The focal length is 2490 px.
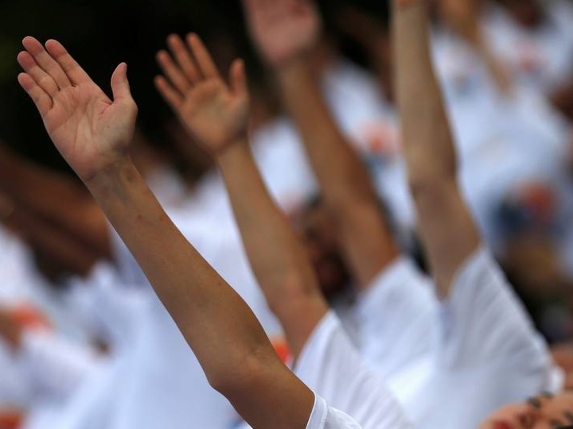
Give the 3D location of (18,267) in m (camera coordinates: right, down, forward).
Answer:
(-1.16, 0.23, 10.85)

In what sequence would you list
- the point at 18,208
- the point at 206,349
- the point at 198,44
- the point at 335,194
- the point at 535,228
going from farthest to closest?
the point at 535,228 > the point at 18,208 > the point at 335,194 > the point at 198,44 > the point at 206,349

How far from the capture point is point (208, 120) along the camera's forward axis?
5.02 metres

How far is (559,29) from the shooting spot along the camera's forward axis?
48.7 ft

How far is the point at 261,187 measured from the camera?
5.13 metres

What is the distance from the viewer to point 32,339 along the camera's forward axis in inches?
346

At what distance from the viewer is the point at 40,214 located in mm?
8009

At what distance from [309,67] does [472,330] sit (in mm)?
1430

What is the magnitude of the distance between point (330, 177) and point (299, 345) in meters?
1.24

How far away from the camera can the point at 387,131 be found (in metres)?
13.6

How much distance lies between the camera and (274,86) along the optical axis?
16.8 metres

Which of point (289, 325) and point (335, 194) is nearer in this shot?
point (289, 325)

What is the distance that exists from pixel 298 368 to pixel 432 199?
84 centimetres

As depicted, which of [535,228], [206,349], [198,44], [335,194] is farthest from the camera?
[535,228]

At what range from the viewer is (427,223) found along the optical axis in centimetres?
555

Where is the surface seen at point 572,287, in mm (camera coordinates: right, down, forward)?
(1613, 410, 14015)

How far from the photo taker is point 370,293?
21.0 ft

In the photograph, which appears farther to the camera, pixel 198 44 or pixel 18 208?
pixel 18 208

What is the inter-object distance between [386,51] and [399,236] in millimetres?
4250

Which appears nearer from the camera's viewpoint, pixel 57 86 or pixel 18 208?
pixel 57 86

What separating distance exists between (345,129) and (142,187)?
10.2 metres

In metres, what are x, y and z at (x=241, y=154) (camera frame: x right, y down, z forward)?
(-0.09, -0.12, 5.05)

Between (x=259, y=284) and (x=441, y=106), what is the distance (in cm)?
76
